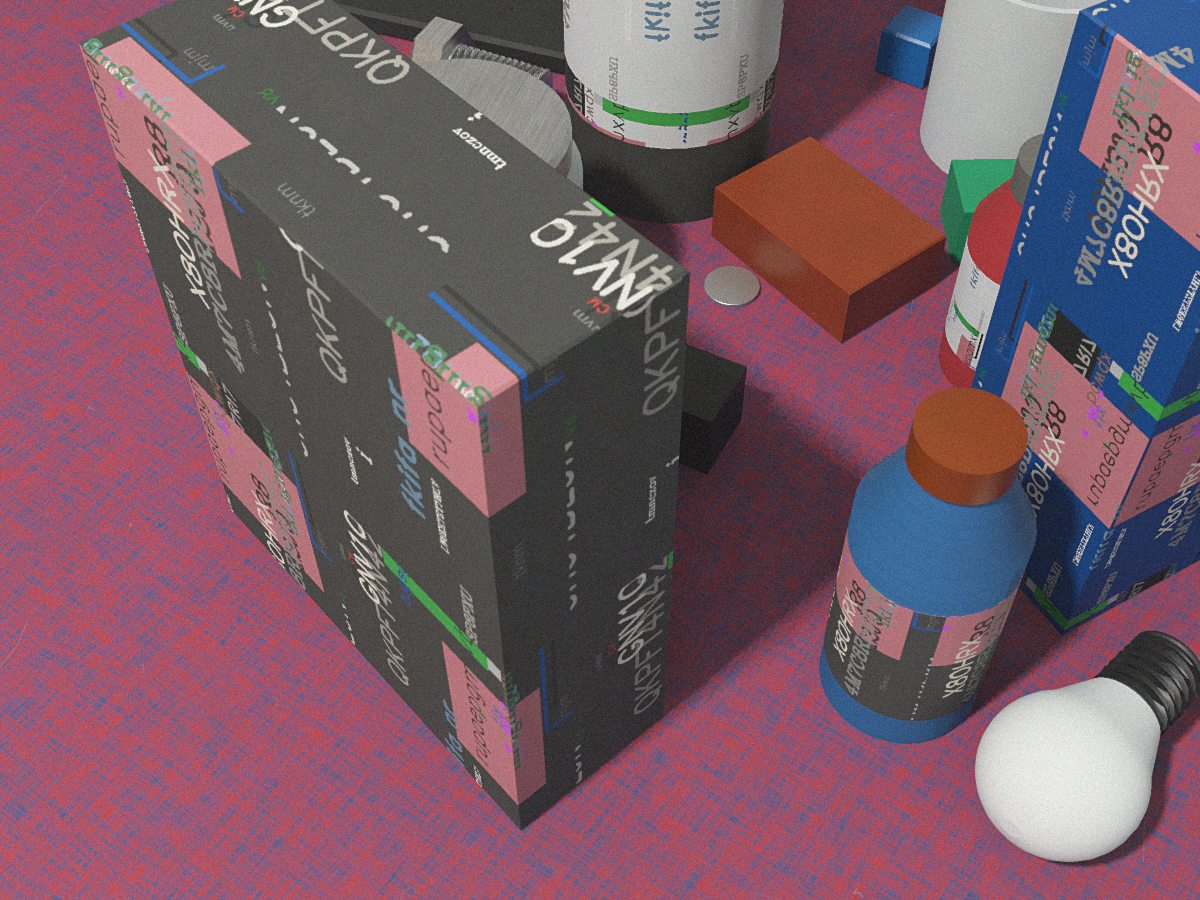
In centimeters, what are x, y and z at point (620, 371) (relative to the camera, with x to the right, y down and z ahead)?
(0.5, -1.7, 32.7)

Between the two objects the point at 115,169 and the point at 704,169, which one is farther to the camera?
the point at 115,169

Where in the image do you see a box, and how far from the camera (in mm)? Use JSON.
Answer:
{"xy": [416, 372], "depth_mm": 313}

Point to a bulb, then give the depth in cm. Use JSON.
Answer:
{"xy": [1085, 752], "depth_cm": 41.3}

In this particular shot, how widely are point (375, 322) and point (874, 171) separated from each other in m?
0.380

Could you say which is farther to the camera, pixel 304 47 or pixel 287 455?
pixel 287 455

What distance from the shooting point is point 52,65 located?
69.4 cm

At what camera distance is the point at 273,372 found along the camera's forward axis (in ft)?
1.299

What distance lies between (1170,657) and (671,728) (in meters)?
0.154

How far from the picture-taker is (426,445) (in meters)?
0.333

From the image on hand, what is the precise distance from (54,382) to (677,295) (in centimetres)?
33.3

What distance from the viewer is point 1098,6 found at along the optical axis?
37.3cm

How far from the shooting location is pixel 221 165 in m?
0.344

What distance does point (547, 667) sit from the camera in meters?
0.394

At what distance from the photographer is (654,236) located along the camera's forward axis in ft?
2.029

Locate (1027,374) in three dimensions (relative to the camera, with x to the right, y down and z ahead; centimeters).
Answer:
(13.1, -2.3, 45.3)

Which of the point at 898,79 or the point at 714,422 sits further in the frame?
the point at 898,79

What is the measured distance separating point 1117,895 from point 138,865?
292mm

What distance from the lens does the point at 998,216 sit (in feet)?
1.672
